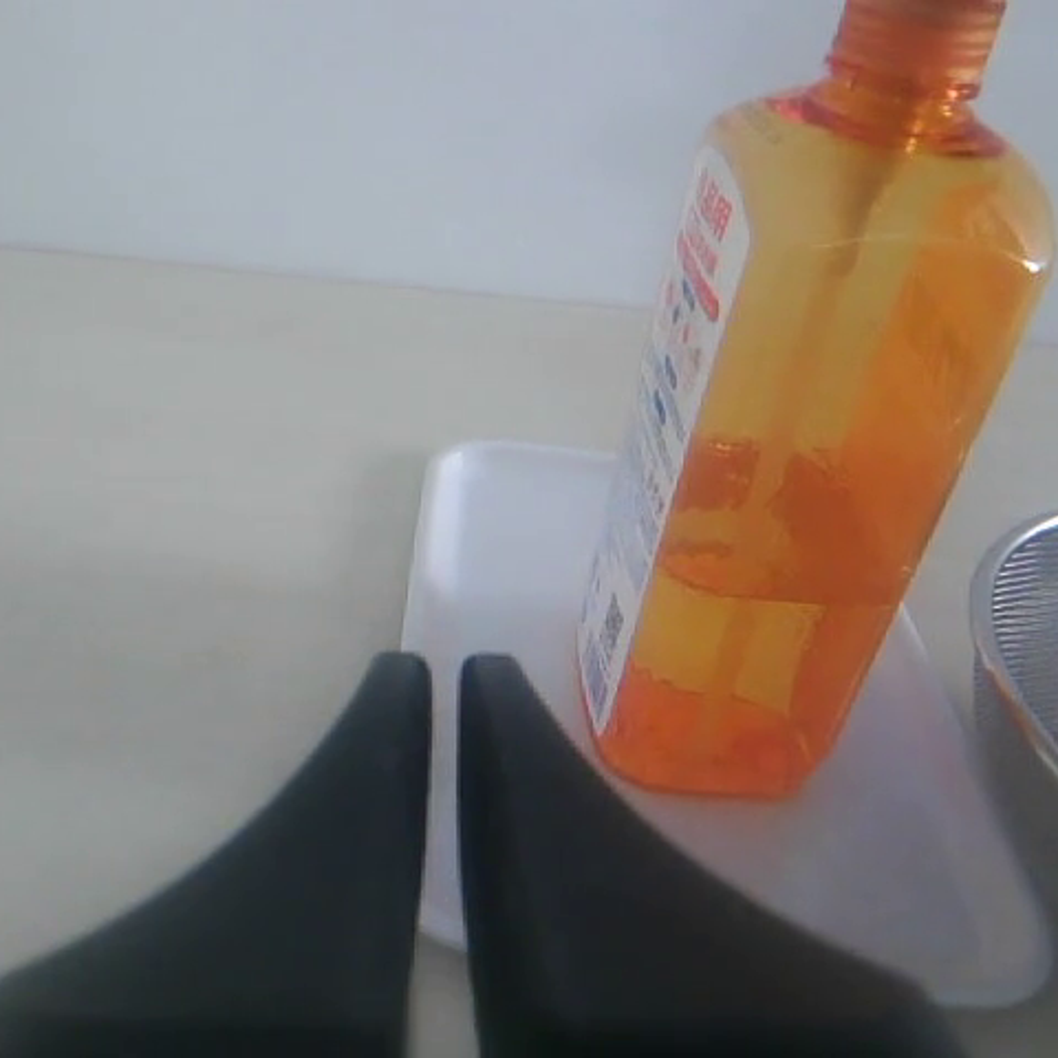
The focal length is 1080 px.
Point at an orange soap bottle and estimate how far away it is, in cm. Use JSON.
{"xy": [816, 441], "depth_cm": 25.8}
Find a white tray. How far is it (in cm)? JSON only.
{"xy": [497, 508], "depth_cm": 46.1}
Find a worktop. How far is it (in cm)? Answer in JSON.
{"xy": [42, 486], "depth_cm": 44.1}
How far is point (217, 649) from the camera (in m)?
0.374
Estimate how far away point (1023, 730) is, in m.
0.283
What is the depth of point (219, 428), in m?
0.491
